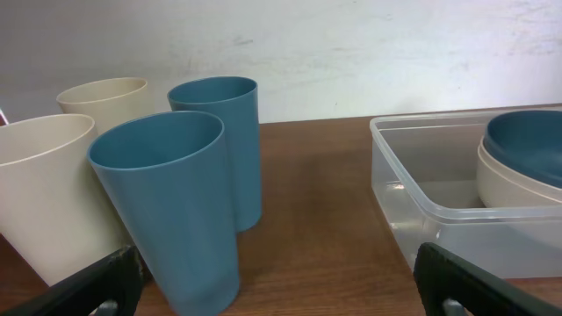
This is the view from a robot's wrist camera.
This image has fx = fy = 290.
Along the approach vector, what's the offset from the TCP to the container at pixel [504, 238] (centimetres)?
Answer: 10.8cm
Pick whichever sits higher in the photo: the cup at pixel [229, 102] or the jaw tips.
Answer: the cup at pixel [229, 102]
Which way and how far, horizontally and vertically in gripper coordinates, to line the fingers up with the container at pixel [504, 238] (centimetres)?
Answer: right 18.3cm, then down 8.8cm
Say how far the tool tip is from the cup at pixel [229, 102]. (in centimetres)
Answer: 19.8cm
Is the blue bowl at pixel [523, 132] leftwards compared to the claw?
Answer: no
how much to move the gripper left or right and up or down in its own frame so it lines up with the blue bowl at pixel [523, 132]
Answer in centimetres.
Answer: right 30.8cm, then down 5.7cm
